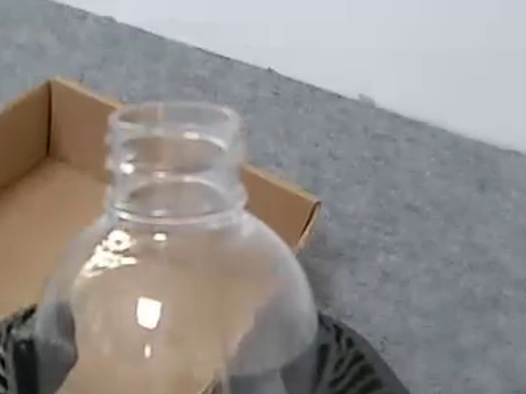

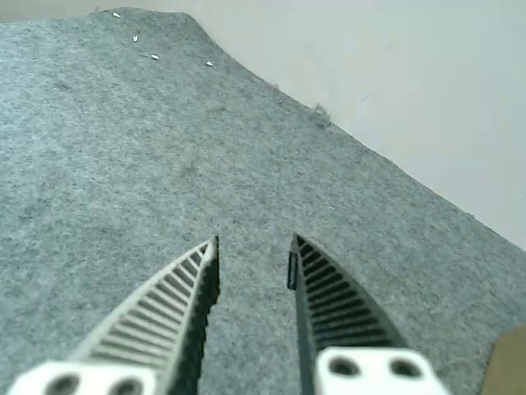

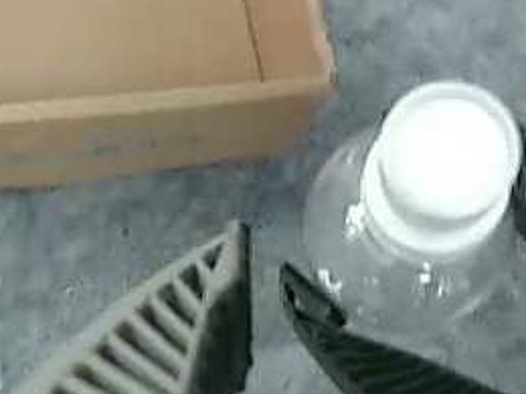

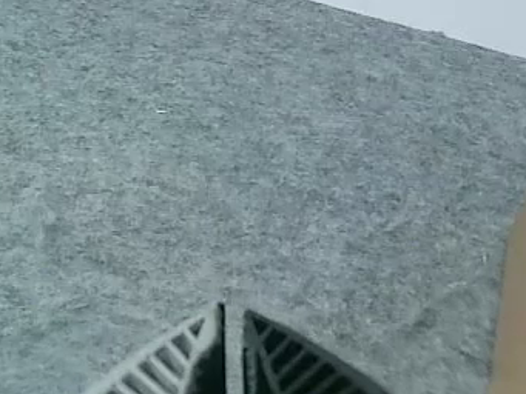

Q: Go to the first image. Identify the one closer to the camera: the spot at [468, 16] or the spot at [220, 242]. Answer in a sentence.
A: Between the spot at [468, 16] and the spot at [220, 242], the one closer to the camera is the spot at [220, 242].
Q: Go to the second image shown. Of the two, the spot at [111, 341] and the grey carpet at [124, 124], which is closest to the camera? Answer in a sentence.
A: Comparing the spot at [111, 341] and the grey carpet at [124, 124], the smaller distance from the camera belongs to the spot at [111, 341].
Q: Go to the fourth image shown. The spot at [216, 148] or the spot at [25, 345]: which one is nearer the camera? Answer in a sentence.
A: Measured from the camera, the closer of the spot at [216, 148] and the spot at [25, 345] is the spot at [25, 345].
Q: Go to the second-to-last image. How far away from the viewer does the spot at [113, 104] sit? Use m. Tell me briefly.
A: The spot at [113, 104] sits 0.239 m from the camera.
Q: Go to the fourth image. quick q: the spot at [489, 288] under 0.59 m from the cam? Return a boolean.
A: true
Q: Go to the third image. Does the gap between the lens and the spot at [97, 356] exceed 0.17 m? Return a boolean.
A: false
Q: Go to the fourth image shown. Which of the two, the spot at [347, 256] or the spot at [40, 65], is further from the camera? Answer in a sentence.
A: Seen from the camera, of the spot at [347, 256] and the spot at [40, 65] the further one is the spot at [40, 65].
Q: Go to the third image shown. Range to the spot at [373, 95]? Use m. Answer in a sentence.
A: The spot at [373, 95] lies at roughly 0.327 m from the camera.
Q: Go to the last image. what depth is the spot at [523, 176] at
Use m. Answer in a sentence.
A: By my estimate, the spot at [523, 176] is 0.328 m from the camera.
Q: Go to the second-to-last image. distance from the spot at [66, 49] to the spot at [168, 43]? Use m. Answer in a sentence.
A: The direct distance between the spot at [66, 49] and the spot at [168, 43] works out to 0.033 m.
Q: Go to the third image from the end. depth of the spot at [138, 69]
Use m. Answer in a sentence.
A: The photo places the spot at [138, 69] at a depth of 0.404 m.
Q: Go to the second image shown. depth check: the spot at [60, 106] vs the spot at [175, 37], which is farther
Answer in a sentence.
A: Of the spot at [60, 106] and the spot at [175, 37], the one with the larger depth is the spot at [175, 37].
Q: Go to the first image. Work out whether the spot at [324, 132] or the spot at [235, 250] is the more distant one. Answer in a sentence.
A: Between the spot at [235, 250] and the spot at [324, 132], the one that lies farther from the camera is the spot at [324, 132].
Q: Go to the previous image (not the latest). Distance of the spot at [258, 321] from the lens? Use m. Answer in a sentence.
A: By my estimate, the spot at [258, 321] is 0.290 m from the camera.
